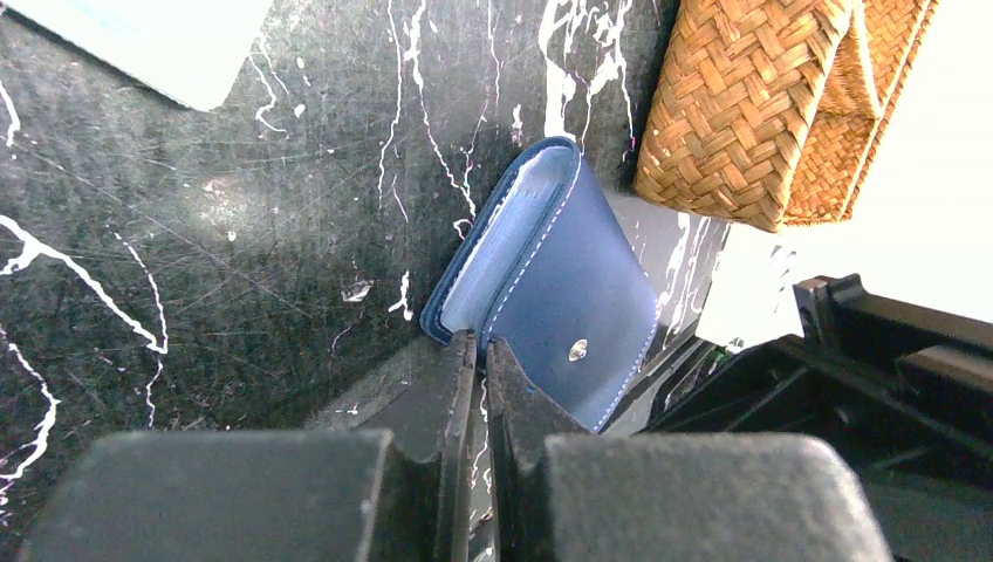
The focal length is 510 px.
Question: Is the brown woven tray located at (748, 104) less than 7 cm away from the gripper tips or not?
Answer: No.

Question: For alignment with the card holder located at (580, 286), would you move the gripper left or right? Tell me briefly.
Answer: Easy: right.

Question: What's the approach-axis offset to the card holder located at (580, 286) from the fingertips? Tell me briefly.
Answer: About 2.2 cm along the axis.

